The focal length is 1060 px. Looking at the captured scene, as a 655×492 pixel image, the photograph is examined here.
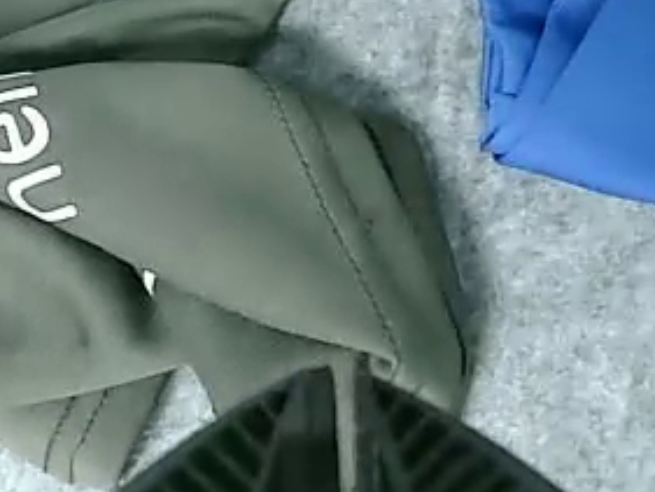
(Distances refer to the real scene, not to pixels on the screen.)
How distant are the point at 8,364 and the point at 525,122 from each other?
0.350 feet

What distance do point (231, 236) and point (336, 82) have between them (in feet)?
0.14

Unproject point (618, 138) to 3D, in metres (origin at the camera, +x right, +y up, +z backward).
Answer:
(0.054, 0.020, -0.192)

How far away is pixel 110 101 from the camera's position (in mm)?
189

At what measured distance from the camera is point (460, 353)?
0.662 feet

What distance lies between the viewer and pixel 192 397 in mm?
221

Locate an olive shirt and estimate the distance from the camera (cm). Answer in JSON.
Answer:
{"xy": [5, 127], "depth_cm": 18.8}

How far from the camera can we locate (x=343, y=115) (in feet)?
0.64

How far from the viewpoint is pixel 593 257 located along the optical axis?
209 millimetres

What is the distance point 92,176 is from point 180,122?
18 millimetres

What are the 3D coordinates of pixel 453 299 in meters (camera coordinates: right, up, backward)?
(0.024, -0.010, -0.204)

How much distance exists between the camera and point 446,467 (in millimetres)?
115

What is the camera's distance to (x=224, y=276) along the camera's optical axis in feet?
0.61

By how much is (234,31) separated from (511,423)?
0.315ft

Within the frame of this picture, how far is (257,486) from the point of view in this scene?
4.39 inches
